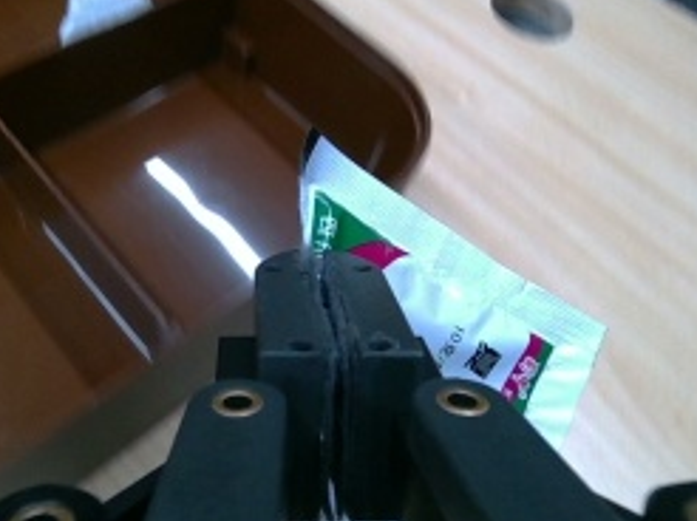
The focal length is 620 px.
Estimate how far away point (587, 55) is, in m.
0.346
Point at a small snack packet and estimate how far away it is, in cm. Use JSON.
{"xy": [508, 335], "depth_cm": 11.2}
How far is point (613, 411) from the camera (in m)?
0.236
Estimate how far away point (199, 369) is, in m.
0.192
